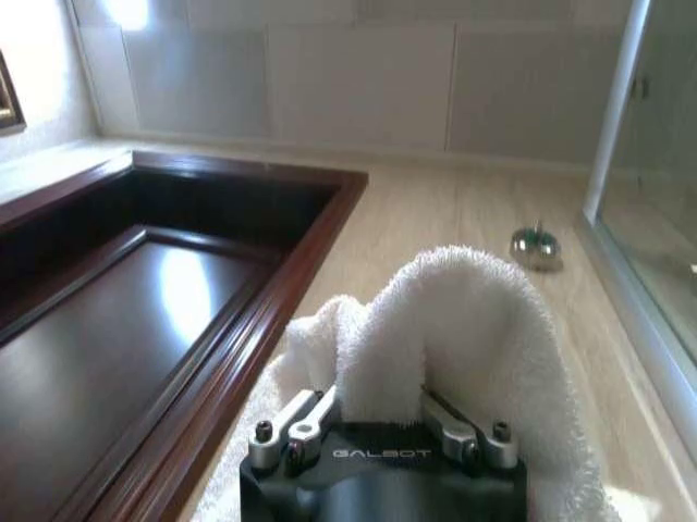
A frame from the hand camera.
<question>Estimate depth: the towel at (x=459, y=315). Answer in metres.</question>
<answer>About 0.151 metres.</answer>
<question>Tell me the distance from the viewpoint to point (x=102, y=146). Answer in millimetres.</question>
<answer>About 1473 millimetres.</answer>
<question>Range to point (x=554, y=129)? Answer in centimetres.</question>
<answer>About 110.2 centimetres.</answer>
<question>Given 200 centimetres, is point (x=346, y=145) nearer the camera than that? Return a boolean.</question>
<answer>True</answer>
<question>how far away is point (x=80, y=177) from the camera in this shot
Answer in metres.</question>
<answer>About 1.086 metres.</answer>
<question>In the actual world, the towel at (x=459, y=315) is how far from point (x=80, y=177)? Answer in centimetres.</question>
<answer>About 130.6 centimetres.</answer>
